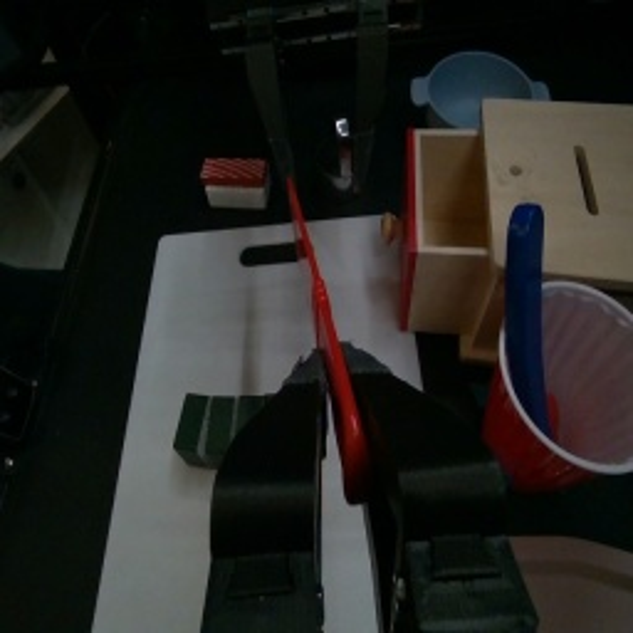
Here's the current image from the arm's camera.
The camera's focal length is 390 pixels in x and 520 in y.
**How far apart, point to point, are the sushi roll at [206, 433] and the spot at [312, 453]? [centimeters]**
25 centimeters

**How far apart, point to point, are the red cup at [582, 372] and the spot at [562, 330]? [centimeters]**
3 centimeters

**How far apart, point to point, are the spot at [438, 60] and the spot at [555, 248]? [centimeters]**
37 centimeters

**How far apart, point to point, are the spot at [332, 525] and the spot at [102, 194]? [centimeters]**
41 centimeters

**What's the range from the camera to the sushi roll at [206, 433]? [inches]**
12 inches

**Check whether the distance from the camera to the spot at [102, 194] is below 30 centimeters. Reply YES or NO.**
NO

